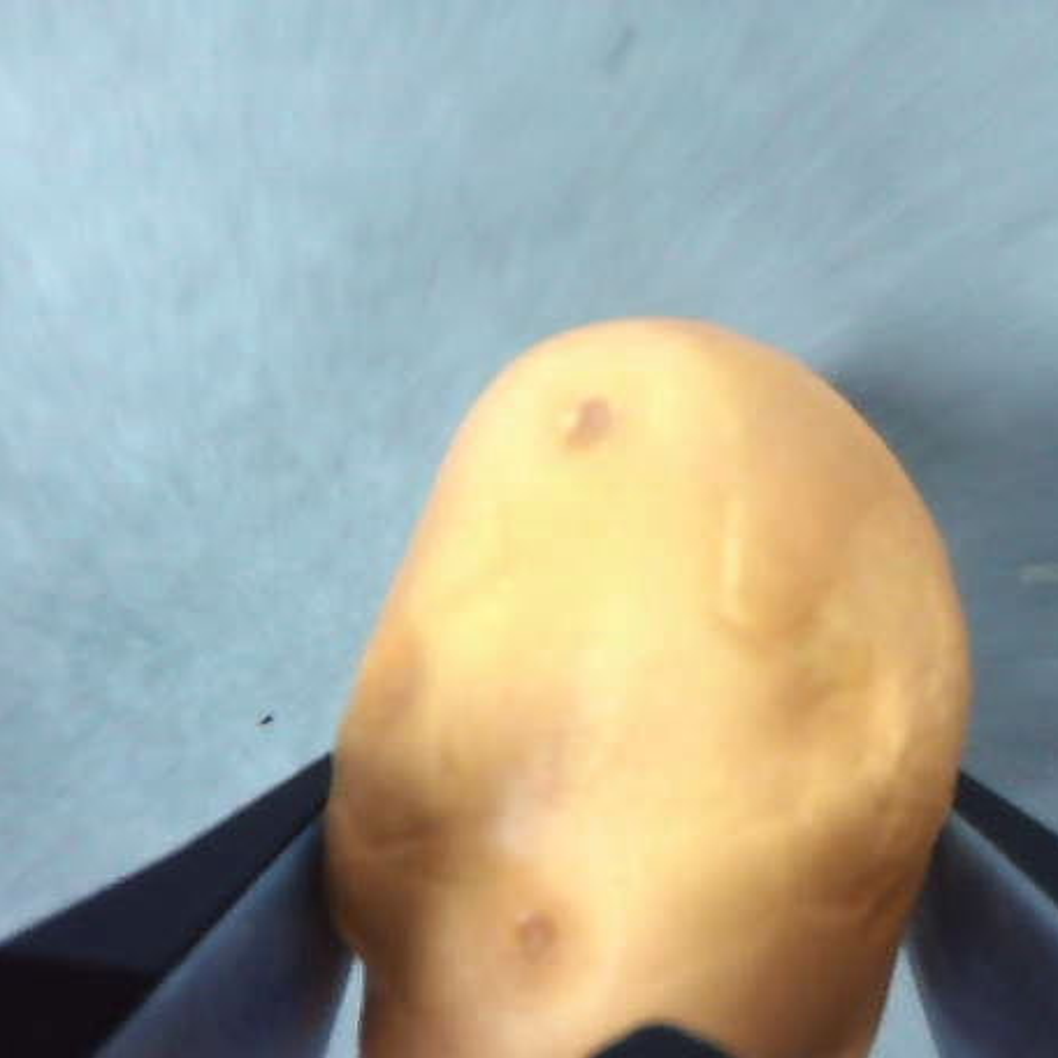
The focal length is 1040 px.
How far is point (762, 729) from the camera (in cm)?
8.0
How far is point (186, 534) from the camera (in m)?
0.20
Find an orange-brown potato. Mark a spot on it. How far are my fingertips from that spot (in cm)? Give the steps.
Where the fingertips would meet: at (644, 755), depth: about 13.4 cm
Orange-brown potato: at (650, 722), depth: about 7.9 cm
Forward = object depth - fingertip depth = 7.9 - 13.4 = -5.5 cm
Right of the fingertips: about 0.1 cm
Down from the fingertips: about -1.3 cm
Distance = sqrt(forward^2 + right^2 + down^2) = sqrt((-5.5)^2 + 0.1^2 + (-1.3)^2) = 5.7 cm
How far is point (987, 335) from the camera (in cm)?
18.6
